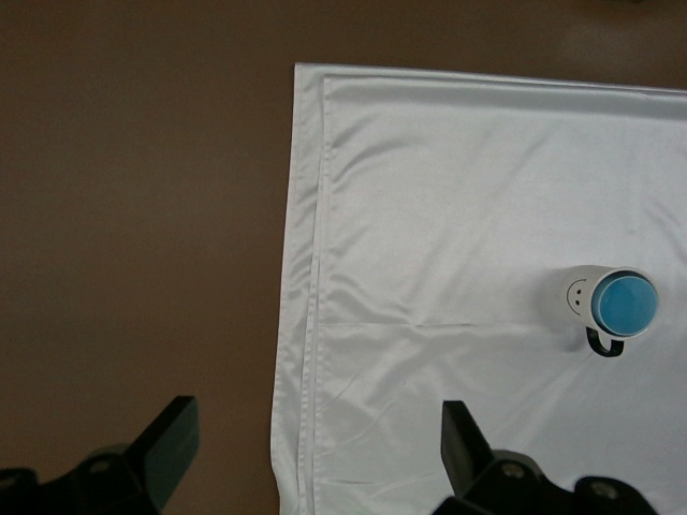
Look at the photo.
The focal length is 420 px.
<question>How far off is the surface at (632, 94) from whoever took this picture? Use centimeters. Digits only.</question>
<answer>58.9</answer>
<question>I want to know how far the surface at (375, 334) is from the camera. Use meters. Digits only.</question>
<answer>0.619</answer>
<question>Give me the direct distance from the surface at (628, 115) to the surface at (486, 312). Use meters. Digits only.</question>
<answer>0.349</answer>
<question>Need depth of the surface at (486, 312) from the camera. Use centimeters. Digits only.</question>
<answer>61.6</answer>
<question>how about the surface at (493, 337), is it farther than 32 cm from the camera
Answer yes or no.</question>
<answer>yes</answer>
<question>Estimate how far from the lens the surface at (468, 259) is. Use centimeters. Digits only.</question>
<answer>61.0</answer>
